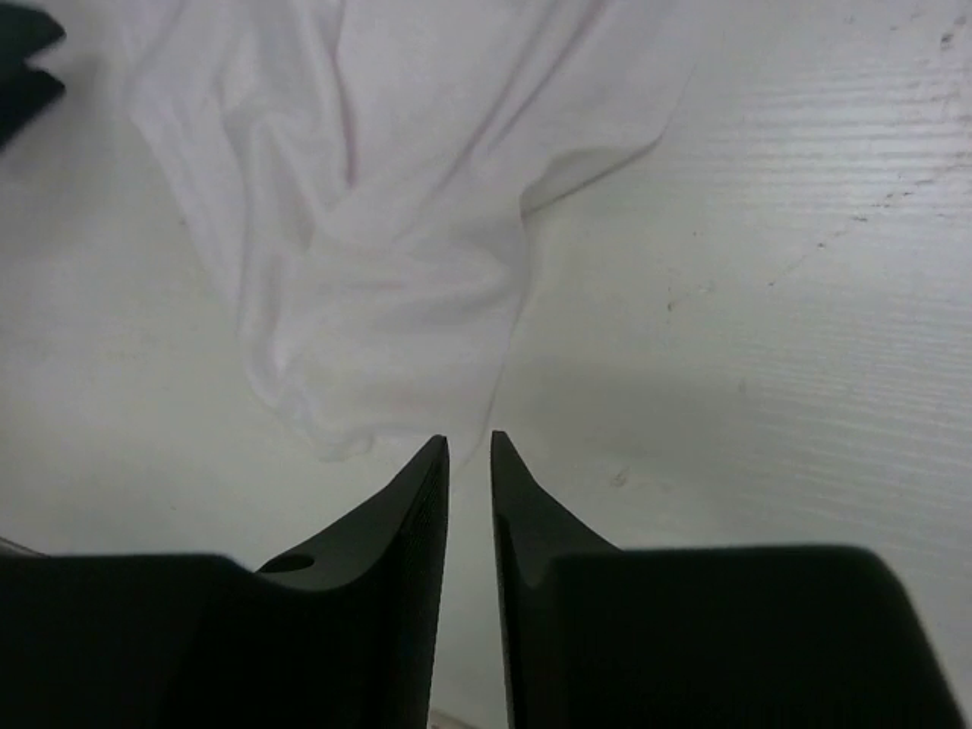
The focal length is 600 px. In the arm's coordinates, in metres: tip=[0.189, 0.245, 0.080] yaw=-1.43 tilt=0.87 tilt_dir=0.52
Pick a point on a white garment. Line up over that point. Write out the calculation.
White garment: at (356, 151)
Spot straight below the gripper: (553, 410)
Error right in the picture ~ -0.076 m
Error up in the picture ~ 0.098 m
Picture right, in the arm's axes = (cos(yaw), sin(yaw)) = (cos(-1.43), sin(-1.43)) = (0.140, -0.990)
Picture up, in the arm's axes = (-sin(yaw), cos(yaw)) = (0.990, 0.140)
Move = error right * picture right + error up * picture up = -0.076 * (0.140, -0.990) + 0.098 * (0.990, 0.140) = (0.086, 0.089) m
New position = tip + move = (0.189, 0.245) + (0.086, 0.089) = (0.275, 0.334) m
Distance to move = sqrt(0.086**2 + 0.089**2) = 0.124 m
Lined up to begin with (within 0.02 m)? 0.124 >= 0.02, so no
